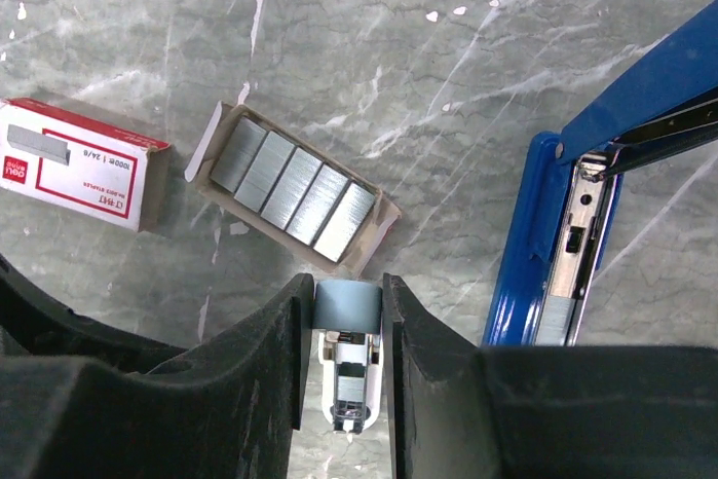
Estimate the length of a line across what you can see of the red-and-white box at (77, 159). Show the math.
True size ~ 3.9 cm
Edge pixels: (62, 206), (91, 119)
Size in pixels = sqrt((91 - 62)**2 + (206 - 119)**2) = 92 px
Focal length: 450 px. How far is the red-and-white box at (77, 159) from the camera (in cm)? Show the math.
Distance = focal length * true size / size in pixels = 450 * 3.9 / 92 = 19.1 cm
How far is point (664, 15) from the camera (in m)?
0.17
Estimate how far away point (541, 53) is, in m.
0.18
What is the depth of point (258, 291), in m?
0.21
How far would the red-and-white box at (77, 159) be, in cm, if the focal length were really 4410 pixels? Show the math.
Distance = focal length * true size / size in pixels = 4410 * 3.9 / 92 = 186.9 cm
